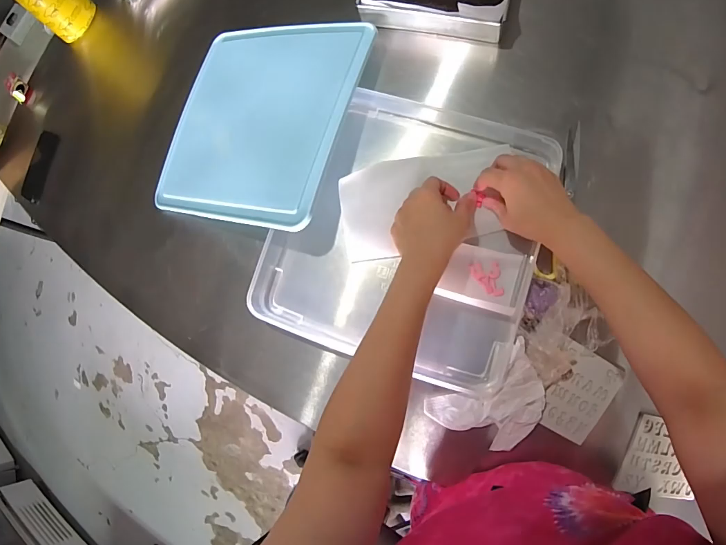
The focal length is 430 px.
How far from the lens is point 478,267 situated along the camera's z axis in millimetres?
470

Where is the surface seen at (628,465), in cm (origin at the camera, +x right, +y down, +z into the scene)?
(29.8, 24.6, 39.8)

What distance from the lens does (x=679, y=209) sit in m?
1.34

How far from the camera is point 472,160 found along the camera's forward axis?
1.600 ft

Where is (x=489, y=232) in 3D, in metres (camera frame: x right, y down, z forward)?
(0.144, -0.045, 0.468)

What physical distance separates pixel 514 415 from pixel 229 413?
4.006 ft

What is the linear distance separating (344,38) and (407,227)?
0.914ft

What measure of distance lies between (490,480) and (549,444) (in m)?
0.09

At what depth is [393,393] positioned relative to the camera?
376 mm

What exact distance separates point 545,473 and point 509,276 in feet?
0.75

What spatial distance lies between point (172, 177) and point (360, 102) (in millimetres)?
295

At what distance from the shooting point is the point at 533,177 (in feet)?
1.26

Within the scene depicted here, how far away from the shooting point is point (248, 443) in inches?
54.71

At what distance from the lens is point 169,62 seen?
79.1 cm

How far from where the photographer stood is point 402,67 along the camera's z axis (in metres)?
1.62

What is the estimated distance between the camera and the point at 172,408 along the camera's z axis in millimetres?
1479

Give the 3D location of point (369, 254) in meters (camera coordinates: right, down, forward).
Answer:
(0.008, -0.020, 0.488)
